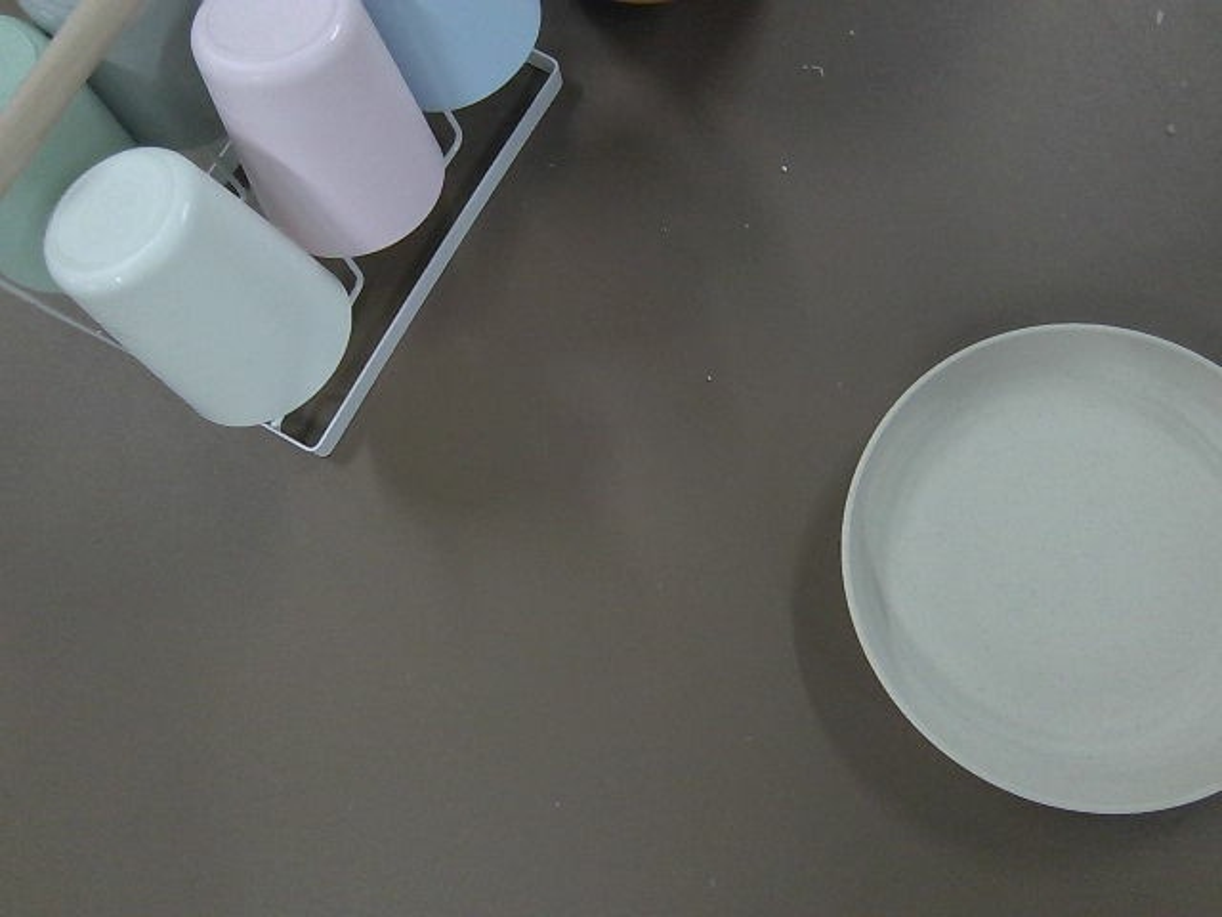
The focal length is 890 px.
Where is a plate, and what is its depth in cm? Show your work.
Location: (1049, 562)
Edges: (1032, 327), (1032, 801)
Apparent size = 801 - 327 = 474 px
Physical size ≈ 19.7 cm
Depth = focal length × physical size / apparent size = 890 × 19.7 / 474 = 37.0 cm
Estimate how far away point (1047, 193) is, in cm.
41.9
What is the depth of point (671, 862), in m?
0.38
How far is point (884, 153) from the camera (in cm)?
43.0
